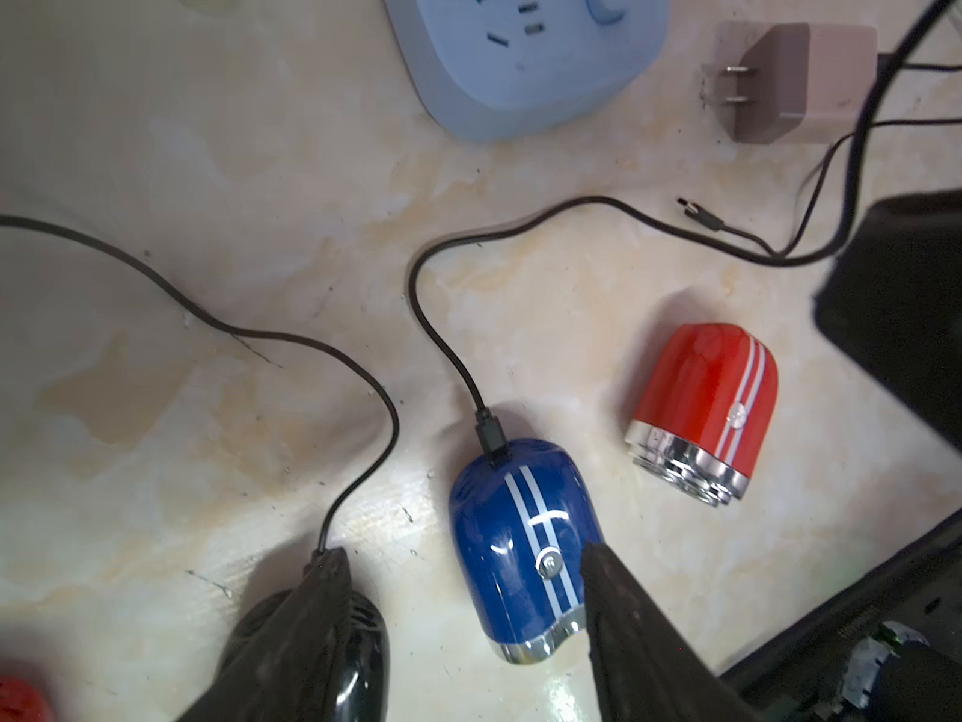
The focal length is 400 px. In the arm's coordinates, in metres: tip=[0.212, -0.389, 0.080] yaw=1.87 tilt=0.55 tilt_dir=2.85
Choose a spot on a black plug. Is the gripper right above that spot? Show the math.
Black plug: pixel (490, 434)
Going straight down, the gripper lands at: (406, 481)
Gap right in the picture: about 0.029 m
Gap up in the picture: about 0.019 m
Picture right, in the arm's axes = (cos(yaw), sin(yaw)) = (cos(1.87), sin(1.87)) = (-0.295, 0.956)
Picture up, in the arm's axes = (-sin(yaw), cos(yaw)) = (-0.956, -0.295)
Move = gap right * picture right + gap up * picture up = 0.029 * (-0.295, 0.956) + 0.019 * (-0.956, -0.295) = (-0.027, 0.022) m
Goal = tip + move = (0.212, -0.389) + (-0.027, 0.022) = (0.185, -0.367) m
Distance to move = sqrt((-0.027)^2 + 0.022^2) = 0.035 m
Lined up (within 0.02 m)? 0.035 >= 0.02, so no
